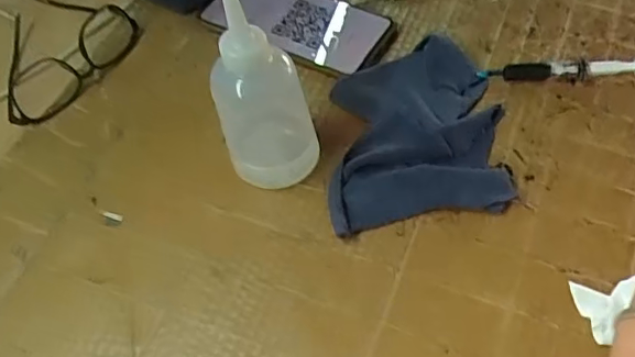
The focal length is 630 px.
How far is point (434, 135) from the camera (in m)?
0.459
